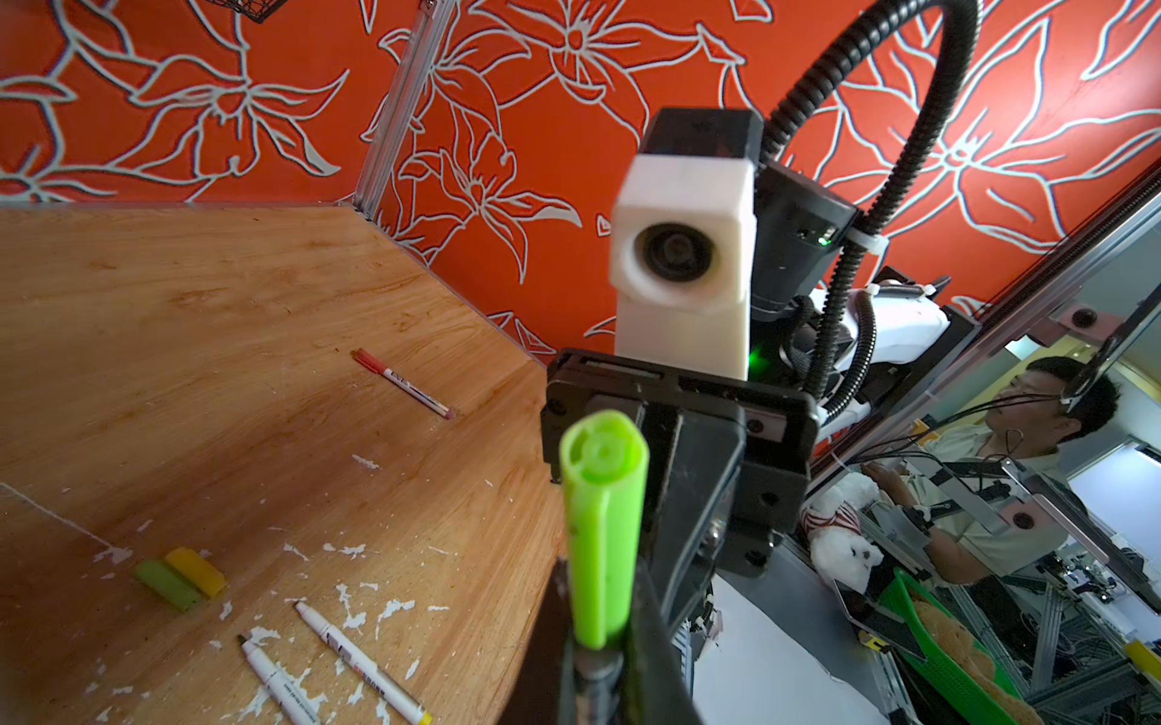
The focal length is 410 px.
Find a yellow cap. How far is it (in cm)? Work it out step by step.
Location: (183, 557)
Edges: (172, 550), (221, 590)
Size in the image = √((221 - 172)² + (590 - 550)²) = 63 px
True size ≈ 4.3 cm
Distance from the camera = focal length × true size / size in the image = 410 × 4.3 / 63 = 28.0 cm
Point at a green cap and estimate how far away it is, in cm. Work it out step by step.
Location: (602, 444)
Edges: (566, 529), (640, 529)
Size in the image = 640 - 566 = 74 px
True size ≈ 1.1 cm
Distance from the camera = focal length × true size / size in the image = 410 × 1.1 / 74 = 6.1 cm
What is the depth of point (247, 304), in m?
0.482
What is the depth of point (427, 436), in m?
0.498
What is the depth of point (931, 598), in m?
1.121
